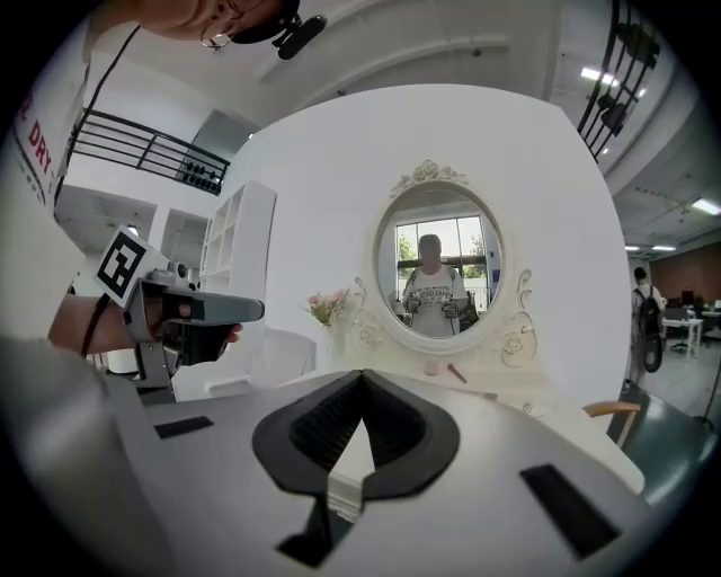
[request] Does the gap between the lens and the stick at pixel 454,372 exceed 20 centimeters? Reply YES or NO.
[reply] YES.
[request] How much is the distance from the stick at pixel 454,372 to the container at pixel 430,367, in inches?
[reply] 3.3 inches.
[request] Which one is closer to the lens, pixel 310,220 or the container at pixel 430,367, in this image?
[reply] The container at pixel 430,367.
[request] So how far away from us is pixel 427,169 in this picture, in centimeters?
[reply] 57.0 centimeters.
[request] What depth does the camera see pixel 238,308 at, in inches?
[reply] 6.1 inches.
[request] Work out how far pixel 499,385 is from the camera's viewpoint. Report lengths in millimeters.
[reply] 409 millimeters.
